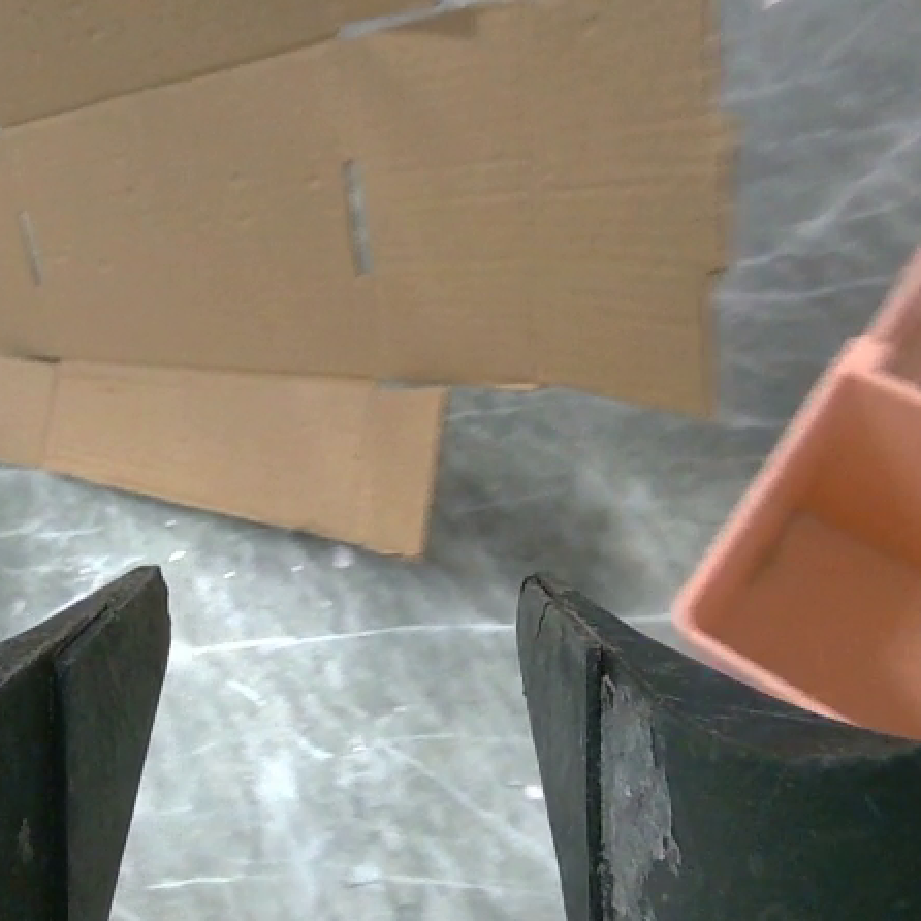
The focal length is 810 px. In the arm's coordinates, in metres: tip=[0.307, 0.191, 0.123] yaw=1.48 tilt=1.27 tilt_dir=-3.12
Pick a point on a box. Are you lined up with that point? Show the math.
Box: pixel (221, 191)
Spot straight below the gripper: (498, 671)
Gap right in the image ≈ -0.060 m
Gap up in the image ≈ 0.137 m
Image right, in the arm's axes = (cos(yaw), sin(yaw)) = (cos(1.48), sin(1.48)) = (0.091, 0.996)
Image up, in the arm's axes = (-sin(yaw), cos(yaw)) = (-0.996, 0.091)
Move = gap right * image right + gap up * image up = -0.060 * (0.091, 0.996) + 0.137 * (-0.996, 0.091) = (-0.142, -0.047) m
New position = tip + move = (0.307, 0.191) + (-0.142, -0.047) = (0.165, 0.144) m
Distance to move = sqrt((-0.142)^2 + (-0.047)^2) = 0.150 m
Lined up (within 0.02 m)? 0.150 >= 0.02, so no
